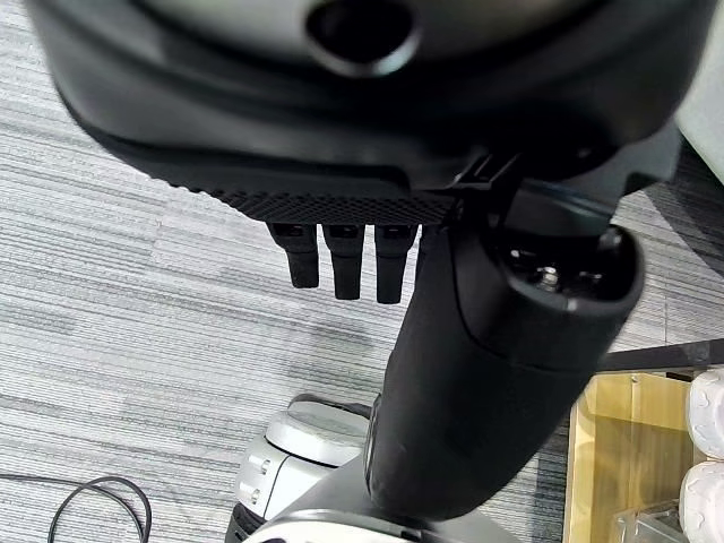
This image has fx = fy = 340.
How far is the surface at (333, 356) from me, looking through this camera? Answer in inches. roughly 20.0in
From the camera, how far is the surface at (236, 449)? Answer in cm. roughly 46.8cm
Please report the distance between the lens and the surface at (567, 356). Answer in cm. roughly 5.1cm
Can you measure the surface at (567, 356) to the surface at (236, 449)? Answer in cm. roughly 51.9cm
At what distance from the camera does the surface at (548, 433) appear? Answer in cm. roughly 6.3cm
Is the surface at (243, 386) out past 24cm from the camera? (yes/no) yes
